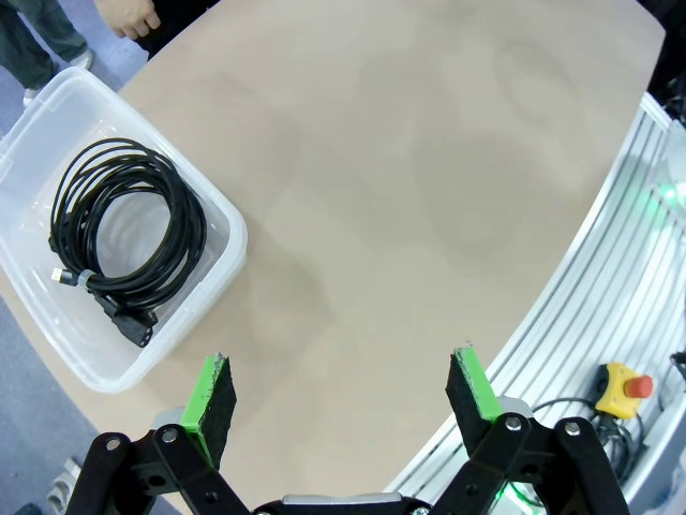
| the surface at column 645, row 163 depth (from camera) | 609mm |
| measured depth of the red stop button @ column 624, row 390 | 480mm |
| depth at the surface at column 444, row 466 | 532mm |
